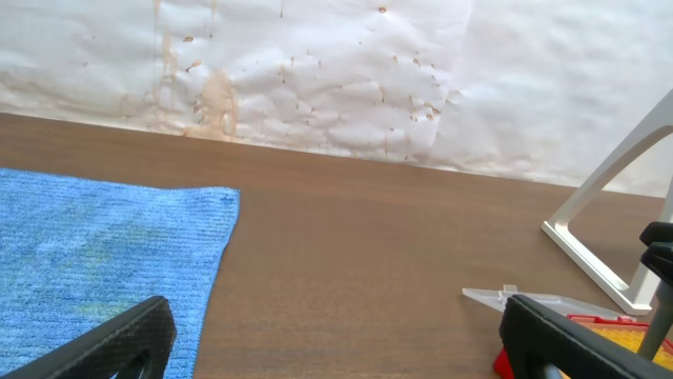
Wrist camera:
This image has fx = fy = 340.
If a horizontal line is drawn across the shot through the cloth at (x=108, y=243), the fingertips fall below it.
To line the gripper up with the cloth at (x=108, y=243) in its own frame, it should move 23 centimeters to the left and 12 centimeters down.
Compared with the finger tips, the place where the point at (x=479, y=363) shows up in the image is lower.
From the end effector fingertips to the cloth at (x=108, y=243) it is 33 centimeters.
